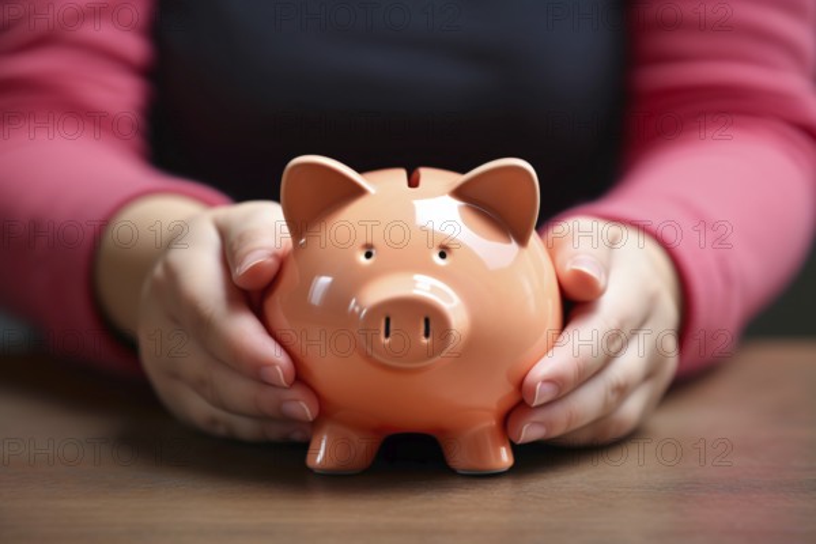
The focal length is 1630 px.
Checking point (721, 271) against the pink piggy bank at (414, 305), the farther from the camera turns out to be point (721, 271).
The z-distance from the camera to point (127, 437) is 714 millimeters.
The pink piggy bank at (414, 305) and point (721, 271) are 222 millimeters apart.
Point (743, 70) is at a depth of 881 millimeters.
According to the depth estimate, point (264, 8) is 886 millimeters from the camera.
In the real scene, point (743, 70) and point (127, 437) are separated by 392 millimeters, point to point.
